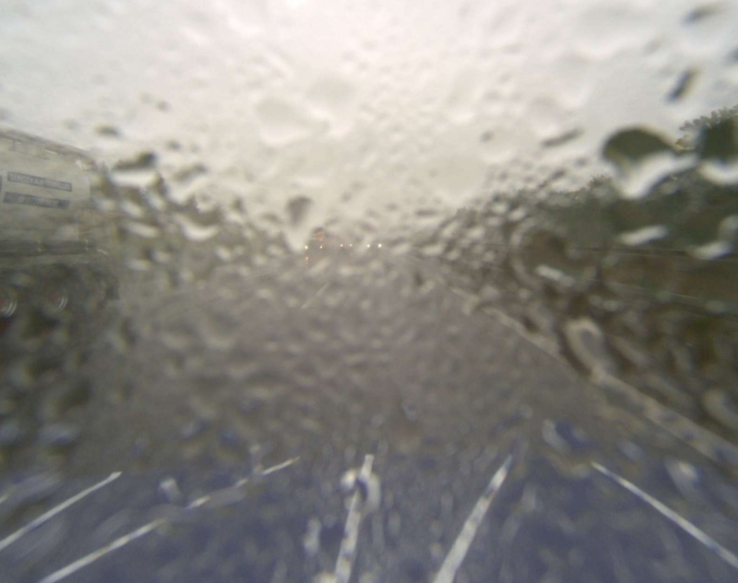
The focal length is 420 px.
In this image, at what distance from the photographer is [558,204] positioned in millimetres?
67281

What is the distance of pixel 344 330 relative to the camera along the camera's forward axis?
7.74m

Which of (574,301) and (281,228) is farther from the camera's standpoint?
(281,228)

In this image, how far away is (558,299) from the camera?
10429mm

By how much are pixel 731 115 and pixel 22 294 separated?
49929 millimetres

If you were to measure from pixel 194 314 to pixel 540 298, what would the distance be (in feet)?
27.4

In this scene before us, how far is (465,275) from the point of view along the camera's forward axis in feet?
56.8

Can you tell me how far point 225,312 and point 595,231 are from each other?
54.8m

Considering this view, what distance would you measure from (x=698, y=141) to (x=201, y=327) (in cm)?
4818

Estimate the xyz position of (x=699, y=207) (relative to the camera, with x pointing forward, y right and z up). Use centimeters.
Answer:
(3763, 3003, 779)

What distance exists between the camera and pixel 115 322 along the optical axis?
8.94 m

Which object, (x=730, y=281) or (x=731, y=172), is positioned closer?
(x=730, y=281)

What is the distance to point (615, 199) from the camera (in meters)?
49.8

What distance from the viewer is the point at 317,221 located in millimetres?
53173

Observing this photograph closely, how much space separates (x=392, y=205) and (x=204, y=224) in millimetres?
53299

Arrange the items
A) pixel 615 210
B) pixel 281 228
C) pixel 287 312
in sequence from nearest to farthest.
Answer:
pixel 287 312, pixel 281 228, pixel 615 210

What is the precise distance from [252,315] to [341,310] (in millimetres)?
1992

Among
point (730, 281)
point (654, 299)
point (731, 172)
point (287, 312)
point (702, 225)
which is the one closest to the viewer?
point (730, 281)

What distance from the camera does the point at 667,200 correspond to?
40.8 m

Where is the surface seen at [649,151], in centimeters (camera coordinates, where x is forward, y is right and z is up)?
(5100, 3515, 1761)

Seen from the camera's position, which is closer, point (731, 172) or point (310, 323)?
point (310, 323)

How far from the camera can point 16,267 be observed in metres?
8.30

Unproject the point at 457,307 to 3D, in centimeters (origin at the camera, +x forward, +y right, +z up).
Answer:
(986, 205, -31)
